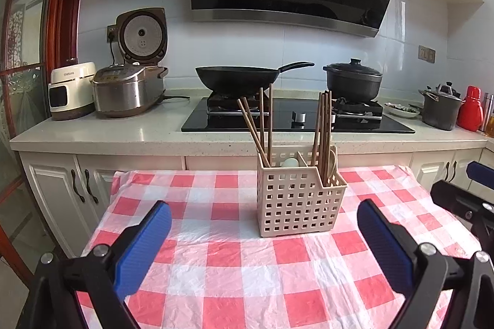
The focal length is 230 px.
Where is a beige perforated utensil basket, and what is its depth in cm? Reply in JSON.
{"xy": [299, 201], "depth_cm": 35.4}
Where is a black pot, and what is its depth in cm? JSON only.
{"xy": [353, 81], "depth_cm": 76.5}
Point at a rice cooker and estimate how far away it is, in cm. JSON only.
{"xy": [129, 81], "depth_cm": 66.3}
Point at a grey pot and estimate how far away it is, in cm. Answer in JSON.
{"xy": [441, 111], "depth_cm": 76.8}
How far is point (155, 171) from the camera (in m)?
0.566
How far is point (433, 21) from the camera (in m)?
1.050
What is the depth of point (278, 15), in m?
0.893
